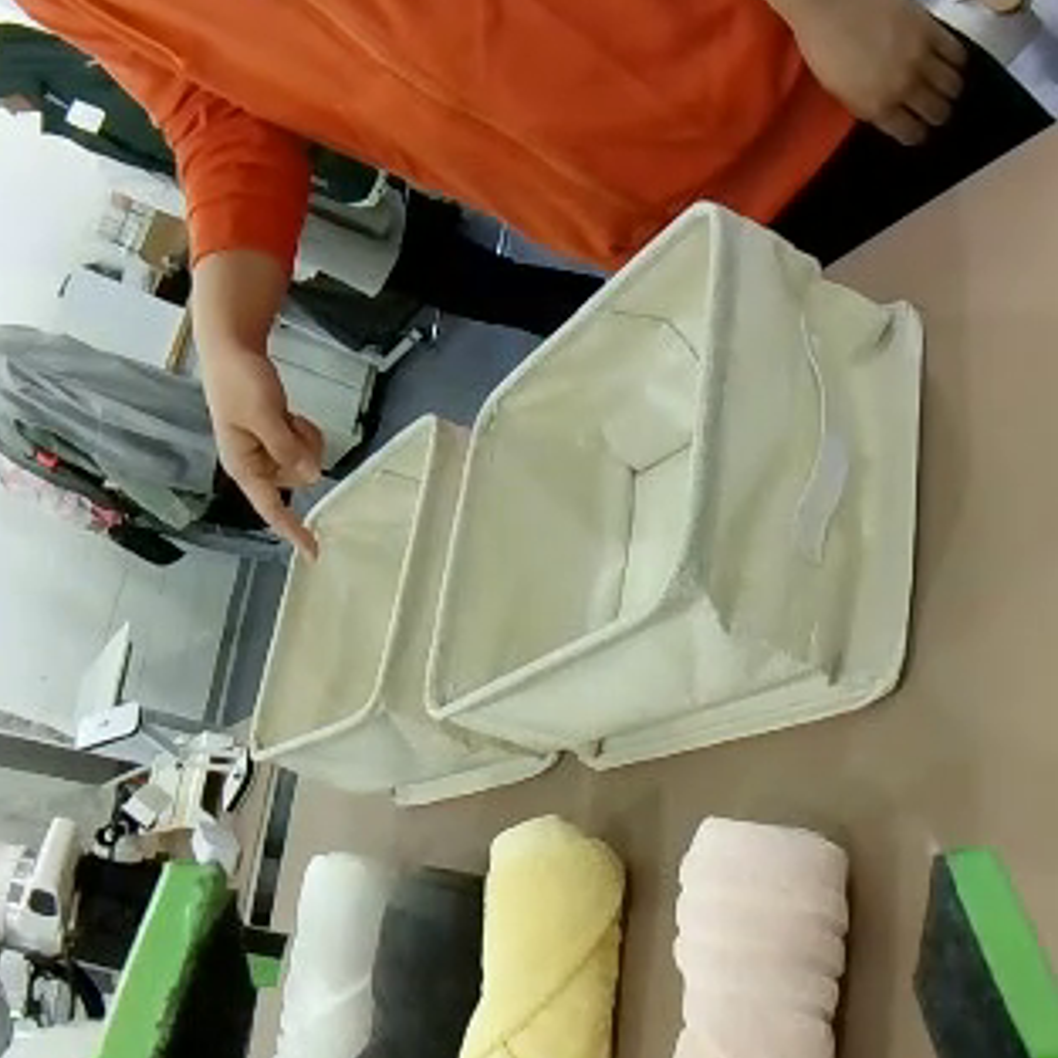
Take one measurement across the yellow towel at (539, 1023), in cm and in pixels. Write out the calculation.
Physical size ≈ 7.5 cm
Endpoints: (473, 1017), (611, 1031)
Size in pixels = √((611 − 473)² + (1031 − 1017)²) = 139 px
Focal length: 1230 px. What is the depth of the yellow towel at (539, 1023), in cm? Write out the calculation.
Distance = focal length × physical size / size in pixels = 1230 × 7.5 / 139 = 66.4 cm
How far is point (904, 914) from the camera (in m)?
0.497
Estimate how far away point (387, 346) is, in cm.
389.4
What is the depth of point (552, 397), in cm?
75.9
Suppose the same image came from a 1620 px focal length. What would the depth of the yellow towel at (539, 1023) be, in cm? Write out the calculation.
Distance = focal length × physical size / size in pixels = 1620 × 7.5 / 139 = 87.4 cm
